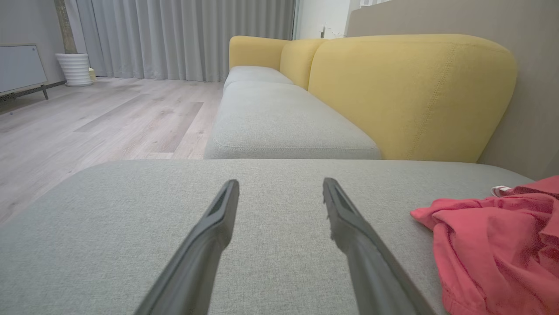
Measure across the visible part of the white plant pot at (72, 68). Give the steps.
Actual size ≈ 28.5 cm
Endpoints: (63, 70), (88, 66)
Size in the image = sqrt((88 - 63)^2 + (70 - 66)^2) = 25 px
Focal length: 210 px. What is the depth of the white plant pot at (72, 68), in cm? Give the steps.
Depth = focal length * actual size / size in the image = 210 * 28.5 / 25 = 239.4 cm
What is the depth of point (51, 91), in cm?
223.0
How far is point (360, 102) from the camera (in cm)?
91.1
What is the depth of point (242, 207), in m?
0.307
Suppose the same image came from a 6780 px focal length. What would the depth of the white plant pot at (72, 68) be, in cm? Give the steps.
Depth = focal length * actual size / size in the image = 6780 * 28.5 / 25 = 7729.2 cm
